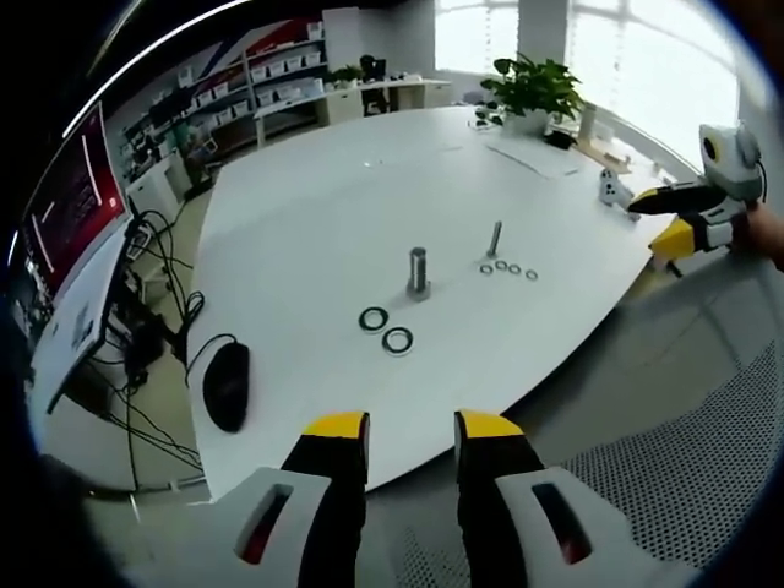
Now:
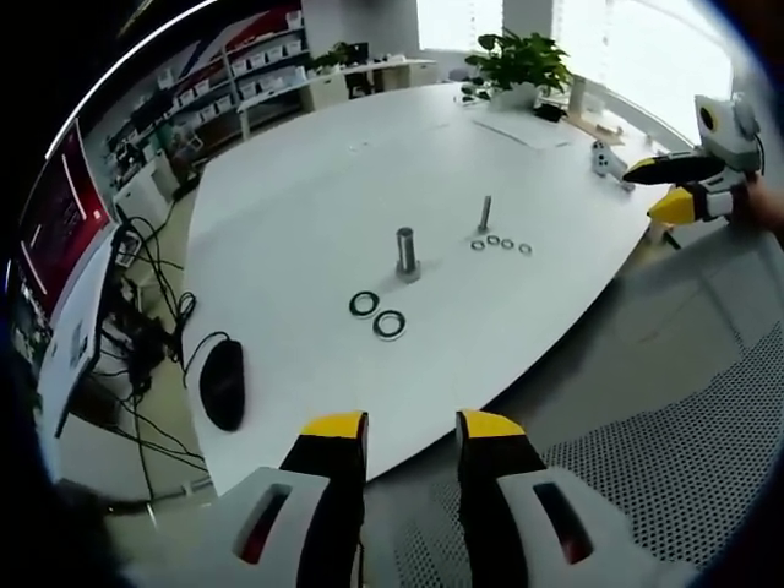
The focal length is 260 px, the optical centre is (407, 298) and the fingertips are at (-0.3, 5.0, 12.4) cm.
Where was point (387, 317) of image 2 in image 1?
[395, 333]
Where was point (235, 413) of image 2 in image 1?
[238, 415]
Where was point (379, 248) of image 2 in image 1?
[390, 265]
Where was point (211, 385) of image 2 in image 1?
[215, 385]
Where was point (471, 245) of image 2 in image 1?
[479, 269]
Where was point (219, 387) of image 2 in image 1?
[224, 389]
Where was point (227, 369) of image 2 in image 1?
[233, 371]
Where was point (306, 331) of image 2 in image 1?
[315, 341]
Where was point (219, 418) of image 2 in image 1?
[221, 419]
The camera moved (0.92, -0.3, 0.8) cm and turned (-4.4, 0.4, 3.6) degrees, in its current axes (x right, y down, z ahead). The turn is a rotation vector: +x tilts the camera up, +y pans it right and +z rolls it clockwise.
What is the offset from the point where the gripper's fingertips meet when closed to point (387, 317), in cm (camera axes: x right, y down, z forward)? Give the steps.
In image 1: (395, 333)
Lens distortion: small
With the camera's turn undone = (395, 333) rotated by (4.4, -0.4, -3.6) degrees = (395, 314)
Parallax in x = 395 - 387 = 8 px, too small to triangulate
Estimated depth ≈ 28.7 cm
Right of the camera = (x - centre x) · depth / focal length = (387 - 407) · 28.7 / 260 = -2.2 cm
Down from the camera = (y - centre y) · depth / focal length = (317 - 298) · 28.7 / 260 = 2.1 cm
From the fingertips = (right, down, depth) - fingertips = (-2.2, 2.1, 28.7) - (-0.3, 5.0, 12.4) = (-1.9, -2.9, 16.3) cm
Between the fingers? no
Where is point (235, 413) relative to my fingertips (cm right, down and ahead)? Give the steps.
In image 1: (238, 415)
Lens distortion: too large to triangulate
Estimated depth ≈ 22.0 cm
Right of the camera ≈ -19.0 cm
Down from the camera ≈ 12.7 cm
From the fingertips = (right, down, depth) - fingertips = (-19.0, 12.7, 22.0) - (-0.3, 5.0, 12.4) = (-18.7, 7.7, 9.6) cm
Between the fingers? no
